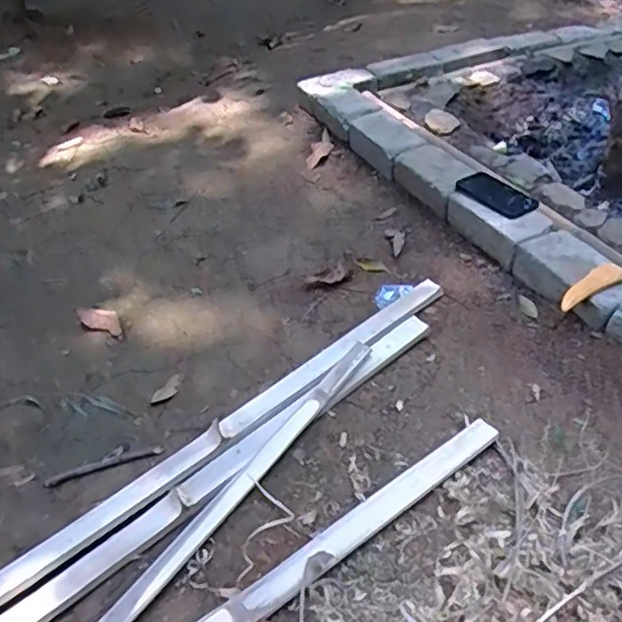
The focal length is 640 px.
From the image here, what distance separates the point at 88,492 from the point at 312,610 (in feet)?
1.184

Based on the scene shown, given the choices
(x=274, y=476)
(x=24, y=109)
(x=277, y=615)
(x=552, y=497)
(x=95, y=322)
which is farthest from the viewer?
(x=24, y=109)

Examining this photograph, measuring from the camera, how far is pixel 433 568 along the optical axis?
741mm

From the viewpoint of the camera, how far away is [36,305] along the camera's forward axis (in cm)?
124.7

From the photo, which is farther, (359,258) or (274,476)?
(359,258)

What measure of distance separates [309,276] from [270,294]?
0.271 feet

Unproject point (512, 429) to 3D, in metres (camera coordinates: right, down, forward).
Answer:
(0.285, 0.167, 0.897)

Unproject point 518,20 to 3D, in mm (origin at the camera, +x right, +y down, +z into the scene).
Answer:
(826, -1155, 2524)

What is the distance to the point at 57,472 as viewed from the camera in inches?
35.69

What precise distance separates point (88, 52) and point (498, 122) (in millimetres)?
1510

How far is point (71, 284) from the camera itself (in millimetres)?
1295

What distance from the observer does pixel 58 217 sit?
4.871 feet

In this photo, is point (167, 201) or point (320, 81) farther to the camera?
point (320, 81)

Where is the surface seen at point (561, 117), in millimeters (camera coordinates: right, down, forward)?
(701, -543, 1780)

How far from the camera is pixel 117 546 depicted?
0.798 metres

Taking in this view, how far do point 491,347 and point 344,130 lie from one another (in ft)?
2.627

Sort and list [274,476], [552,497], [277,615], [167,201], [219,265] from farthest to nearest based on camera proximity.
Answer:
[167,201]
[219,265]
[274,476]
[552,497]
[277,615]

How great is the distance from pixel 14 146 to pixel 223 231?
858 mm

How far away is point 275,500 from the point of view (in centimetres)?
84.1

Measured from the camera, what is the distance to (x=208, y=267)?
4.281 feet

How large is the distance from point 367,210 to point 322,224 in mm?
113

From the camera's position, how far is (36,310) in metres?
1.234

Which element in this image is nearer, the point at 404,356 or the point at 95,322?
the point at 404,356
